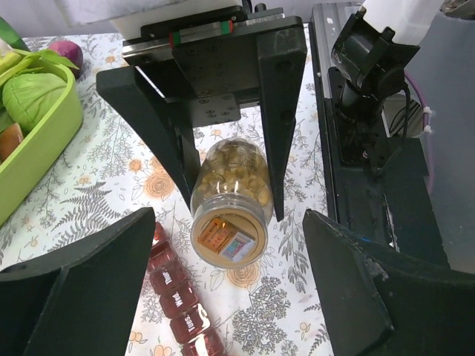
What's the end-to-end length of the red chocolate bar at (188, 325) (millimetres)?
40
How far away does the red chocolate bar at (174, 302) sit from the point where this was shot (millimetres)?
320
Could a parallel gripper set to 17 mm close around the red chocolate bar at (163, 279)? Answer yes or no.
No
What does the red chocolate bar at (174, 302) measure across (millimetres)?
26
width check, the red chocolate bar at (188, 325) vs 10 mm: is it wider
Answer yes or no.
Yes
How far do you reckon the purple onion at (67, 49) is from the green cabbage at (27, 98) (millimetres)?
158
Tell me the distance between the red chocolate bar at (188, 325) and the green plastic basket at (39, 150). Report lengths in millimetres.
319
